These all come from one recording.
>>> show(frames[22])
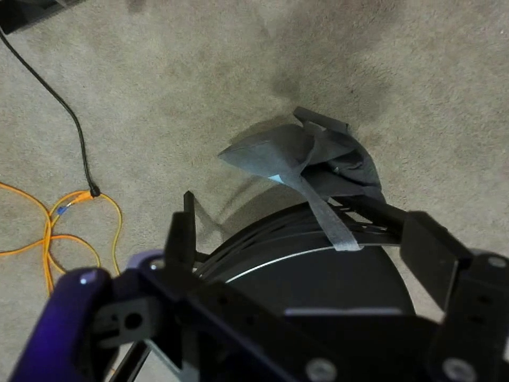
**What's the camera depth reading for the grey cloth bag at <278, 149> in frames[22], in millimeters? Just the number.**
783

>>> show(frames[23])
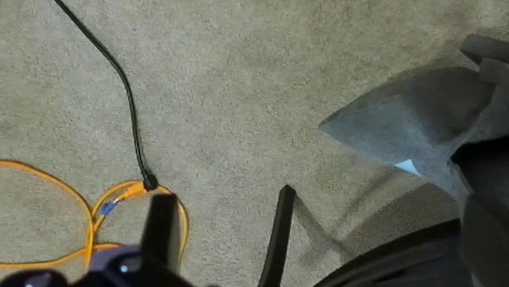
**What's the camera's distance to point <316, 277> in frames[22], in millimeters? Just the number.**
902

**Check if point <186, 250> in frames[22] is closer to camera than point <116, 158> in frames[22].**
yes

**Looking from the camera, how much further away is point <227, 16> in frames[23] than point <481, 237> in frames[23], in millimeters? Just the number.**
923

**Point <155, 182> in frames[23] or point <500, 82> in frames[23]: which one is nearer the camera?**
point <500, 82> in frames[23]

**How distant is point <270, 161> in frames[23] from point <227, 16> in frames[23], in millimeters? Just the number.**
311

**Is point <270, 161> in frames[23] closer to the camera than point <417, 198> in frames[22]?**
yes

